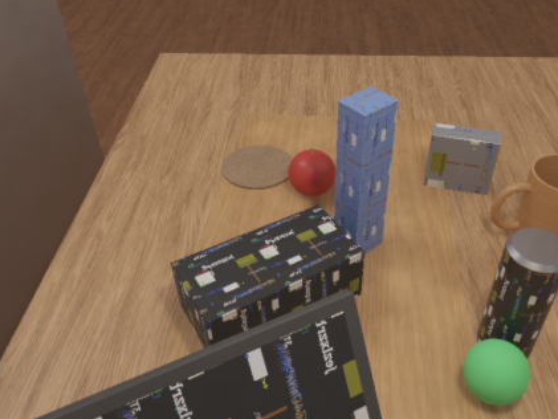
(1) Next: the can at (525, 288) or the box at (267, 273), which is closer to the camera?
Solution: can
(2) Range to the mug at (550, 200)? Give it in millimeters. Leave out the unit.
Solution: 570
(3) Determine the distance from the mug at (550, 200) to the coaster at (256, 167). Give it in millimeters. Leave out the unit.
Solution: 376
